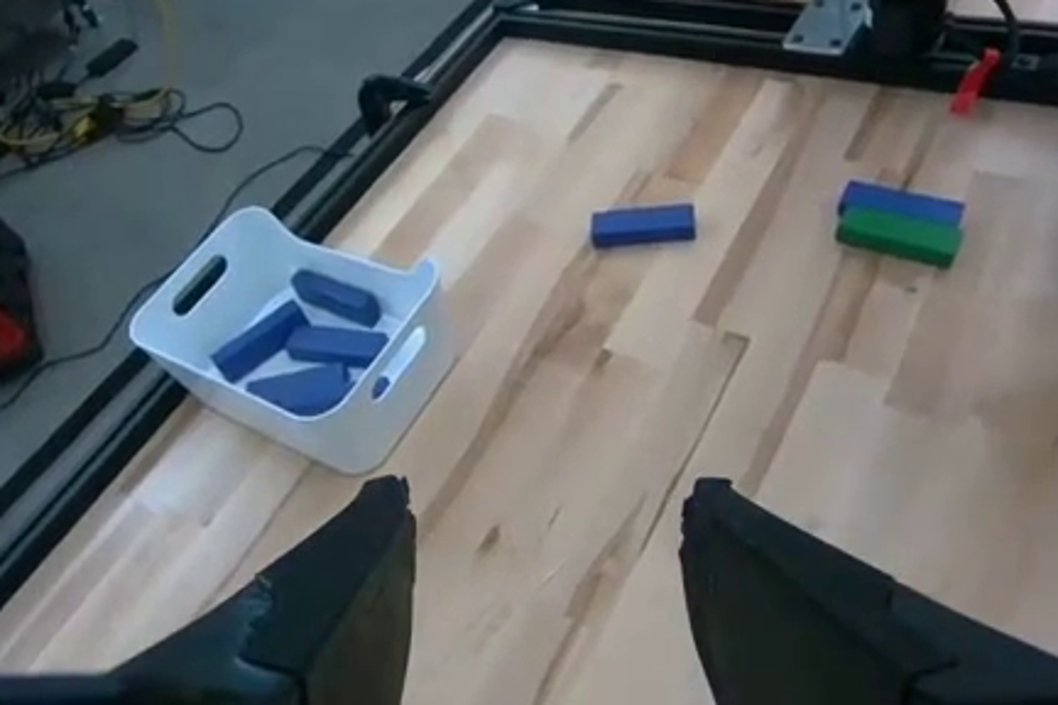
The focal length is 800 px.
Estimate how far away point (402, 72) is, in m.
2.425
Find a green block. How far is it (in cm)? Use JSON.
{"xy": [902, 236], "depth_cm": 51.9}
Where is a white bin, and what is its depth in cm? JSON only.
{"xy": [348, 439], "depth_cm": 48.9}
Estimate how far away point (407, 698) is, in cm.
43.0
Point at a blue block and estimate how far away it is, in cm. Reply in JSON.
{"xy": [662, 221], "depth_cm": 57.8}
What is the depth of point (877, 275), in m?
0.524
